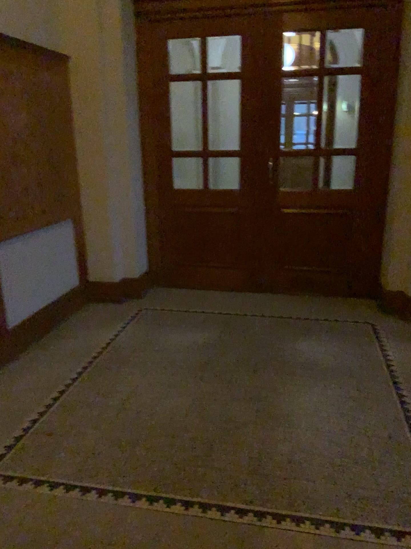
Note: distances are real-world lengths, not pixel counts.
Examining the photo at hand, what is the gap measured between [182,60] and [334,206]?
2019mm

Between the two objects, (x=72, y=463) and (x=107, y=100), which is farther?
(x=107, y=100)

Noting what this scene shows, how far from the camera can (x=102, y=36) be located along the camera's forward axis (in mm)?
3980

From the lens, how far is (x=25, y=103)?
131 inches

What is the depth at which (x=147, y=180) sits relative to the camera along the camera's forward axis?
4672mm

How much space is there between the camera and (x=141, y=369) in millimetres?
3205

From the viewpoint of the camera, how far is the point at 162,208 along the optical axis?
15.7ft

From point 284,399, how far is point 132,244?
7.89 ft

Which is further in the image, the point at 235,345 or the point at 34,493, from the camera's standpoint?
the point at 235,345

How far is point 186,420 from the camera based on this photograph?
2.61m

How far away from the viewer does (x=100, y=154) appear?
13.8 feet

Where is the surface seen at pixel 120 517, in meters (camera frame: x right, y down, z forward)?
(-0.36, 1.05, 1.95)

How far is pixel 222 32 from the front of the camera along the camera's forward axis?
423cm

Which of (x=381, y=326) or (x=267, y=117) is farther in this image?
(x=267, y=117)

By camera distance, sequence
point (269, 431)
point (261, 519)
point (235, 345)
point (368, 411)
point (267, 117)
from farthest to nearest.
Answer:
point (267, 117)
point (235, 345)
point (368, 411)
point (269, 431)
point (261, 519)

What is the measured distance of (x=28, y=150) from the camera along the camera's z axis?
133 inches

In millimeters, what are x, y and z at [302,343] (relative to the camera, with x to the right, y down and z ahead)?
(763, 585, 3594)

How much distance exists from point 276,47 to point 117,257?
2454mm

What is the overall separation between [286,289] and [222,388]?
202cm

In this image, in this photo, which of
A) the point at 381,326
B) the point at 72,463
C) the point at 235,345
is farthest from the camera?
the point at 381,326

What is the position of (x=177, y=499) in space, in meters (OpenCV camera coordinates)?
(-0.12, 1.02, 2.03)

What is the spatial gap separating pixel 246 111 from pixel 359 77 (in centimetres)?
105

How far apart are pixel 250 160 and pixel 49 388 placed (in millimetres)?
2781
